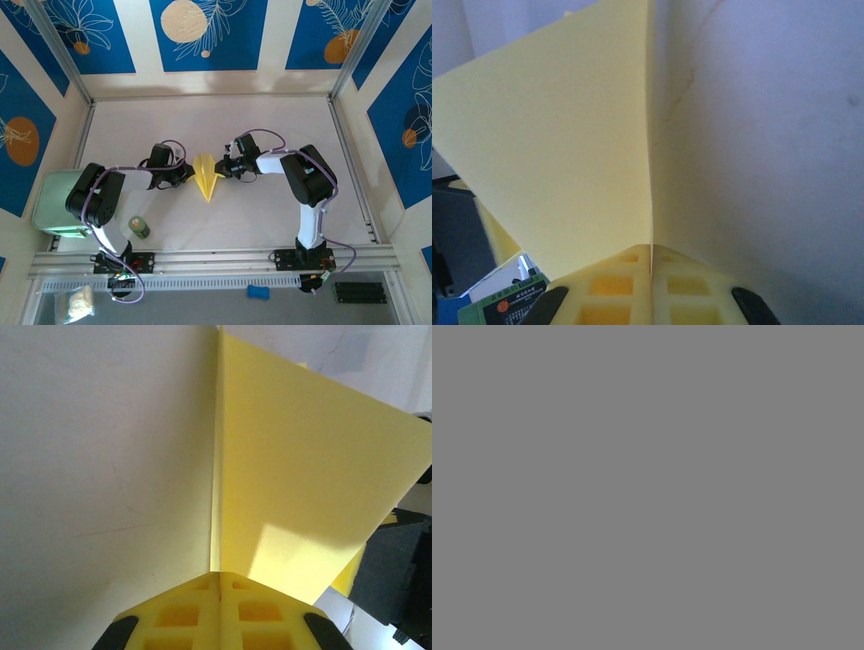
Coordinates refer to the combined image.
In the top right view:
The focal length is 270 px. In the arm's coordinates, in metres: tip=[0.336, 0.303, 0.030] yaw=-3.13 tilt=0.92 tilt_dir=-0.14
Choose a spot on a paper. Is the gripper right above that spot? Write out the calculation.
Paper: pixel (567, 135)
Going straight down, the gripper lands at: (686, 239)
Gap right in the image: about -0.044 m
Gap up in the image: about 0.037 m
Image right, in the arm's axes = (cos(yaw), sin(yaw)) = (cos(-3.13), sin(-3.13)) = (-1.000, -0.012)
Image up, in the arm's axes = (-sin(yaw), cos(yaw)) = (0.012, -1.000)
Move = gap right * image right + gap up * image up = -0.044 * (-1.000, -0.012) + 0.037 * (0.012, -1.000) = (0.044, -0.036) m
New position = tip + move = (0.336, 0.303) + (0.044, -0.036) = (0.380, 0.267) m
Length of the move = sqrt(0.044^2 + (-0.036)^2) = 0.057 m
Lined up (within 0.02 m)? 0.057 >= 0.02, so no
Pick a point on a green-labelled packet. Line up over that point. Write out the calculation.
Green-labelled packet: pixel (499, 305)
Going straight down, the gripper lands at: (686, 239)
Gap right in the image: about -0.240 m
Gap up in the image: about -0.209 m
Image right, in the arm's axes = (cos(yaw), sin(yaw)) = (cos(-3.13), sin(-3.13)) = (-1.000, -0.012)
Image up, in the arm's axes = (-sin(yaw), cos(yaw)) = (0.012, -1.000)
Move = gap right * image right + gap up * image up = -0.240 * (-1.000, -0.012) + (-0.209) * (0.012, -1.000) = (0.237, 0.212) m
New position = tip + move = (0.336, 0.303) + (0.237, 0.212) = (0.573, 0.515) m
Length of the move = sqrt(0.237^2 + 0.212^2) = 0.318 m
Lined up before the move (within 0.02 m)? 0.318 >= 0.02, so no
